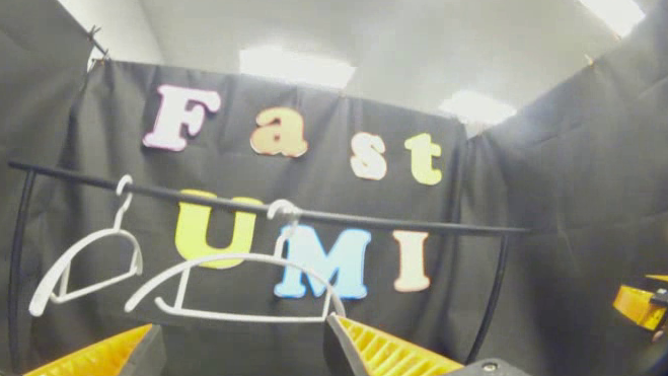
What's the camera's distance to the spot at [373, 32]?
approximately 289.0 cm

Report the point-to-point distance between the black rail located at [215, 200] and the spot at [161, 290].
approximately 79.6 cm

